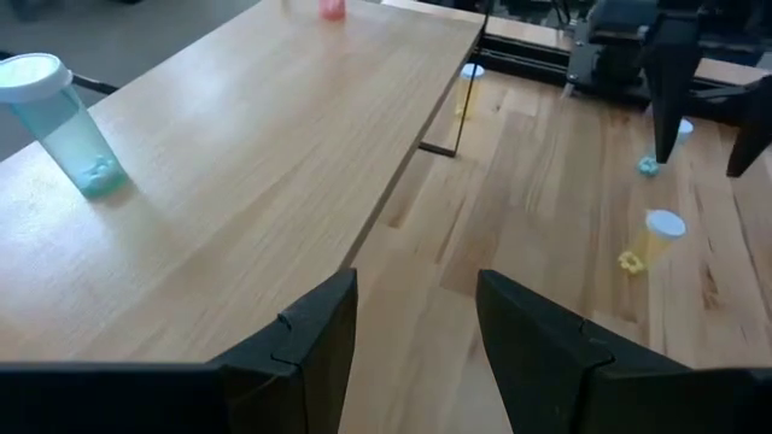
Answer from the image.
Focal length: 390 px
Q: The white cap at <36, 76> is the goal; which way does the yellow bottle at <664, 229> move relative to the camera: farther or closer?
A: closer
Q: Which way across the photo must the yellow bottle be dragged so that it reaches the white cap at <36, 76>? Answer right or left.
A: left
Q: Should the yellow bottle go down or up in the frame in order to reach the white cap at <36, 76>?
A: up
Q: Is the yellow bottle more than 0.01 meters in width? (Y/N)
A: Y
